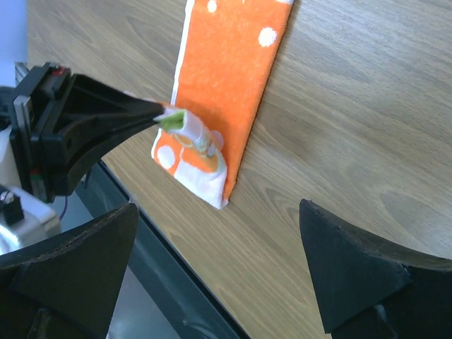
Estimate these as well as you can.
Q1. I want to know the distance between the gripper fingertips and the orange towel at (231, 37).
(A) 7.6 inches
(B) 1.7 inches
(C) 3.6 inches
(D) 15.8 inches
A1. A

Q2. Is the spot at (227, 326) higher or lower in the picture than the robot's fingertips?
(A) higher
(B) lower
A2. B

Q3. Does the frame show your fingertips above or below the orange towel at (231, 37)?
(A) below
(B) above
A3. A

